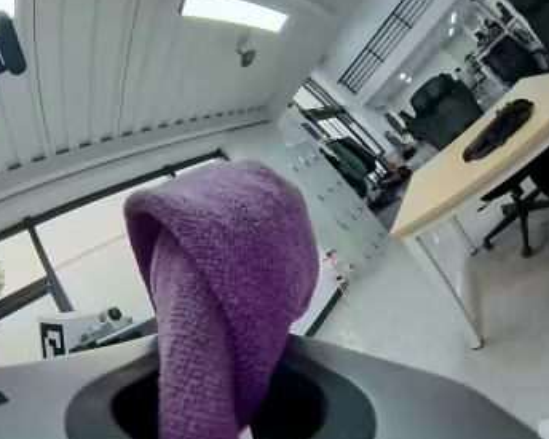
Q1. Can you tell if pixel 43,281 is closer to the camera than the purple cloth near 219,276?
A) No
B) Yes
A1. A

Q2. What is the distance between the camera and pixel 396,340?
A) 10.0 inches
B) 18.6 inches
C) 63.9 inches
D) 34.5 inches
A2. C

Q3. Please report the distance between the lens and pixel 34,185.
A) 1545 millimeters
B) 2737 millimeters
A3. A

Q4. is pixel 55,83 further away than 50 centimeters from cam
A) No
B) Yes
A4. B

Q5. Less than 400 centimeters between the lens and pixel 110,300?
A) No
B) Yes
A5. B

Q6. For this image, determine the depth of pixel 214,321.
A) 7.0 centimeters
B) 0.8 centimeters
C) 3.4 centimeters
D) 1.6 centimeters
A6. A

